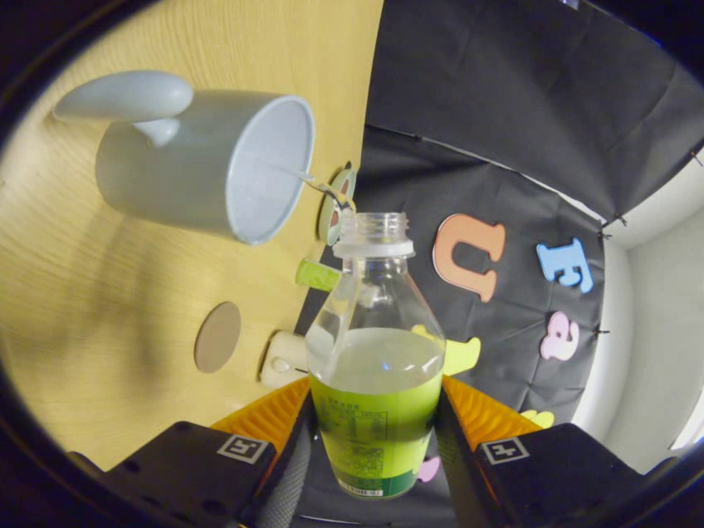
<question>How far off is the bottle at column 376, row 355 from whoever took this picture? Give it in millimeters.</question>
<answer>90</answer>
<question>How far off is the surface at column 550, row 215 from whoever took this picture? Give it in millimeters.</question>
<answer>908</answer>
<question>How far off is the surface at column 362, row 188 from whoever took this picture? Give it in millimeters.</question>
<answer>855</answer>
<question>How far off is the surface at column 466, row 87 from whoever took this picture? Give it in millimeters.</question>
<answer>611</answer>
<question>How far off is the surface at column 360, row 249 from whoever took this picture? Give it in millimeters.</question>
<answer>101</answer>
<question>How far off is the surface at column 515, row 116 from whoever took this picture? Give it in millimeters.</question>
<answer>647</answer>
